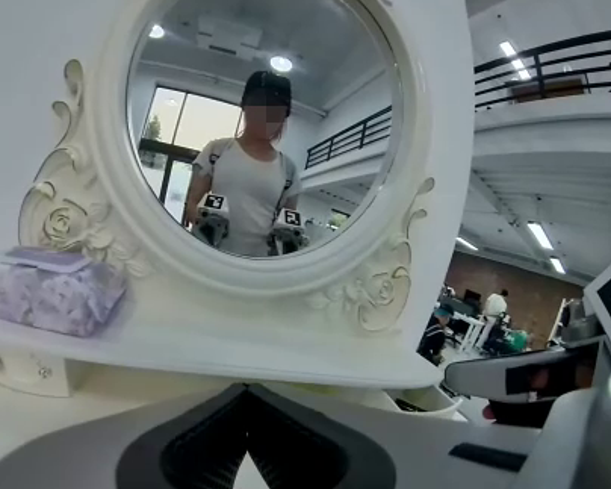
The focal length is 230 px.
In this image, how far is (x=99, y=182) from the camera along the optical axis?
0.686 feet

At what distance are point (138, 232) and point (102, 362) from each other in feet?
0.53

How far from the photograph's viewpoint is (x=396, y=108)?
414 millimetres

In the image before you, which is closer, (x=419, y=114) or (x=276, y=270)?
(x=276, y=270)

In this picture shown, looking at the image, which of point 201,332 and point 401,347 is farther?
point 401,347

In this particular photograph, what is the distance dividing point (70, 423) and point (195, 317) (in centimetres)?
20.7

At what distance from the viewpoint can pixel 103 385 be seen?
17.7 cm

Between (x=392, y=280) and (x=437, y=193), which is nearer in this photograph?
(x=392, y=280)

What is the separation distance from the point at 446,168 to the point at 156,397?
0.68 m

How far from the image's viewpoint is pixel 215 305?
29.9 cm

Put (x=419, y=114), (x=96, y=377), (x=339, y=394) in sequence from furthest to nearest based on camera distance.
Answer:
(x=419, y=114) → (x=339, y=394) → (x=96, y=377)

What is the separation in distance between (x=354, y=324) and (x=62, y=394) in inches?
17.67

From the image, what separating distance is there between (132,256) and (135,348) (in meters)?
0.13

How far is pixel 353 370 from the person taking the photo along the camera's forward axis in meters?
0.29

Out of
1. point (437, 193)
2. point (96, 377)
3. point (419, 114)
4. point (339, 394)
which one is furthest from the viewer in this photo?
point (437, 193)

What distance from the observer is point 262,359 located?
242 millimetres

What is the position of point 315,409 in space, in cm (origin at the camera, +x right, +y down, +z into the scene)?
(0.6, 5.9, 7.1)

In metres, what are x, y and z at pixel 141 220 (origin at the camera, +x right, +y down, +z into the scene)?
(-0.197, -0.035, 0.233)

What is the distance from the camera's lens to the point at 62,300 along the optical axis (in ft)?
0.42

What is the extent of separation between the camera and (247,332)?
29.9cm

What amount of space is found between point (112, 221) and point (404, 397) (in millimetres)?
556

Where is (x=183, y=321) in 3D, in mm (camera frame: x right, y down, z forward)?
(-161, 104, 265)

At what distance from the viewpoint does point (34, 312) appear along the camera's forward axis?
112 millimetres
